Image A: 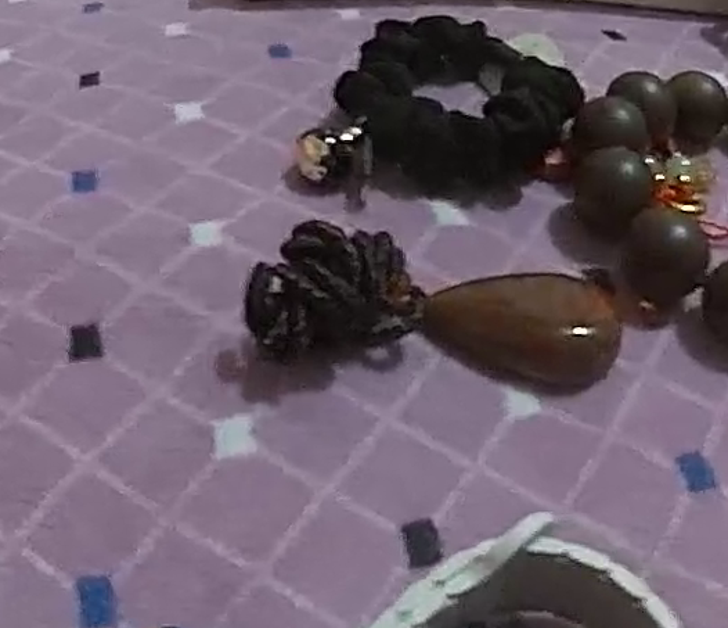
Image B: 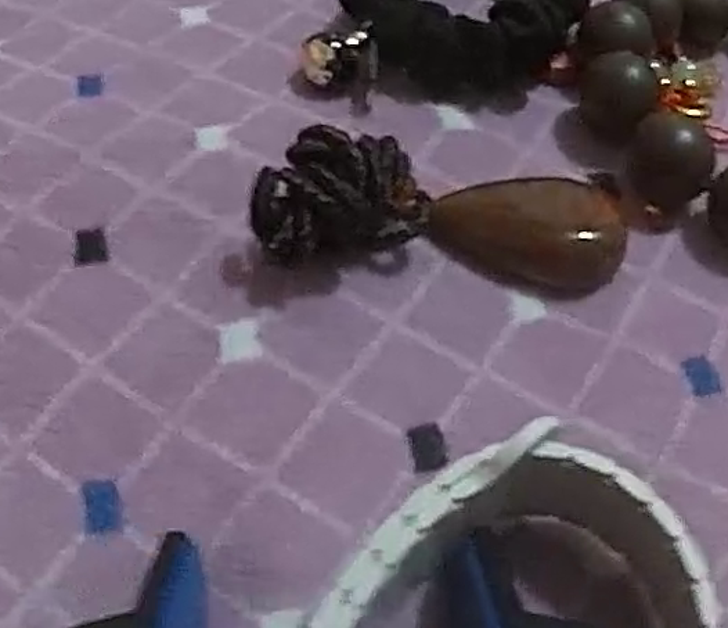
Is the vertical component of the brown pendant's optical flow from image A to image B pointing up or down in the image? up
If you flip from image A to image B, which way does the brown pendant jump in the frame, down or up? up
